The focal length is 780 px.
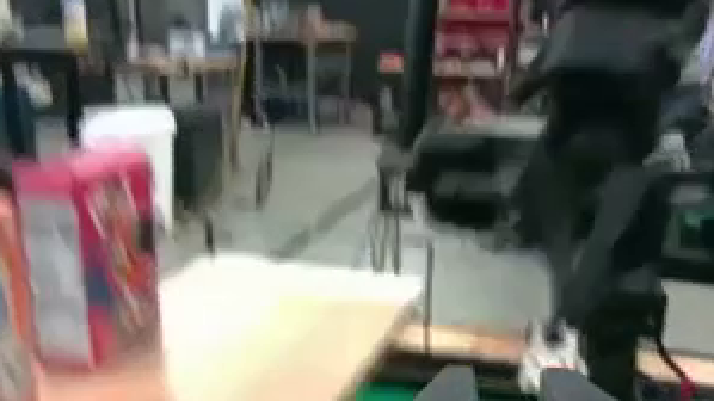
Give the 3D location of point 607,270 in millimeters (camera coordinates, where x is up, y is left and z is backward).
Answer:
(-32, -115, -343)

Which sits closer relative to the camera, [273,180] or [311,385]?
[311,385]

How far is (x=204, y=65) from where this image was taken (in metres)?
4.99

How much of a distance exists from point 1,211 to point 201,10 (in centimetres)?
533.4

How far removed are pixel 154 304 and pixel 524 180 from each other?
271 millimetres

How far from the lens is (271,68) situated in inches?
222.09

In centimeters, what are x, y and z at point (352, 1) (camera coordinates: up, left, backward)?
(136.4, 1.4, -550.2)

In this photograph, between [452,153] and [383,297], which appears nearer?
[452,153]

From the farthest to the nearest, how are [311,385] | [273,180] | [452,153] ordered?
[273,180] → [311,385] → [452,153]

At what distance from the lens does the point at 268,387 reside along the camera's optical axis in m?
0.46

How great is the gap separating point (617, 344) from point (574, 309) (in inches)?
15.97

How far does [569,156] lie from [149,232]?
0.910 ft

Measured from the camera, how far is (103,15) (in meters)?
4.24

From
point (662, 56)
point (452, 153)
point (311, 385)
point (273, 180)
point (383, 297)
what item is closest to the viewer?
point (662, 56)

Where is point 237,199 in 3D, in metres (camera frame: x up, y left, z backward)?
(-0.002, 0.687, -4.679)

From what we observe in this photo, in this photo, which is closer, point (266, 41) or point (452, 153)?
point (452, 153)

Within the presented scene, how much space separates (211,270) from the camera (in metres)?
0.67

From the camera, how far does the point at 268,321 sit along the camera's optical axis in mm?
557

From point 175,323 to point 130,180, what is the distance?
4.64 inches

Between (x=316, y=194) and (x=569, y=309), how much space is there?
14.803 feet

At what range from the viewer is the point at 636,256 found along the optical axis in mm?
368

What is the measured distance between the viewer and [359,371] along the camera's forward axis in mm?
479

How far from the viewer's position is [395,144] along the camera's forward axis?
1.28 meters
